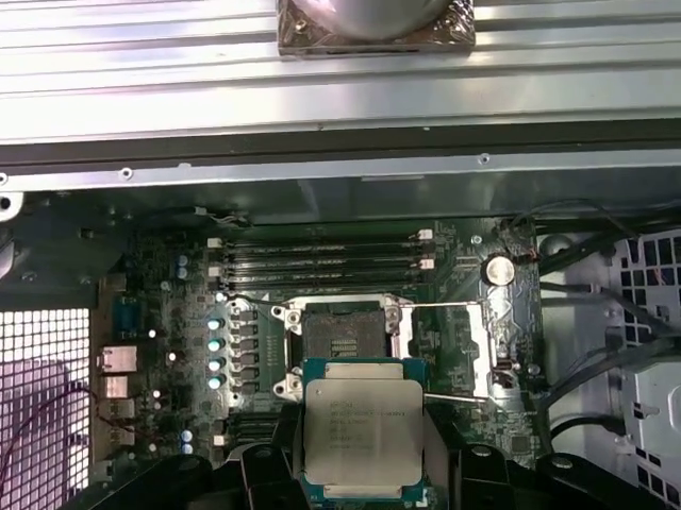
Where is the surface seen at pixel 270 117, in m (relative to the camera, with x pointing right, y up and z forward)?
(-0.055, 0.116, 0.344)

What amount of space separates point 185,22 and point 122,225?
0.658 ft

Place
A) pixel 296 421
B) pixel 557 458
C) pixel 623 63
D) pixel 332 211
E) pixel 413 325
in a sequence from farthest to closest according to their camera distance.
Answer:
1. pixel 623 63
2. pixel 413 325
3. pixel 332 211
4. pixel 296 421
5. pixel 557 458

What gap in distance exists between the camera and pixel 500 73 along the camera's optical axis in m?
0.340

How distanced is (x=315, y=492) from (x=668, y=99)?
0.389 metres

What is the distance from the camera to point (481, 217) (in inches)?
12.25

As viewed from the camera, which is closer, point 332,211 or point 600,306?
point 332,211

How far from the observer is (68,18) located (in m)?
0.352

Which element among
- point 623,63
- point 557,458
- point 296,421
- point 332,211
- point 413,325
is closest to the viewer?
point 557,458

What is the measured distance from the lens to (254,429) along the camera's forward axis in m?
0.295

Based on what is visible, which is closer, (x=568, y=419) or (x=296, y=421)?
(x=296, y=421)

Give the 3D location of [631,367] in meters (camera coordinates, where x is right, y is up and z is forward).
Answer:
(0.160, -0.059, 0.227)

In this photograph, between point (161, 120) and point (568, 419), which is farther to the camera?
point (161, 120)

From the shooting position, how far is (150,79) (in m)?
0.349

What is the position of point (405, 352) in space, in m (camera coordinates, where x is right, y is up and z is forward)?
(0.047, -0.064, 0.292)

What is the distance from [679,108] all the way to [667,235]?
0.141 metres

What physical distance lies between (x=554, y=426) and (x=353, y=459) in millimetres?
224

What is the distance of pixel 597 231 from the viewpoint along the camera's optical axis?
319mm

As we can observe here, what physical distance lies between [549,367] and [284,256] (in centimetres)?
21.3

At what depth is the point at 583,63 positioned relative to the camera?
337 millimetres

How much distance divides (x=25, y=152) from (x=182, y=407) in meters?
0.202

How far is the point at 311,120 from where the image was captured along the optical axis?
343mm

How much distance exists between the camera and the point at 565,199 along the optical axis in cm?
26.3
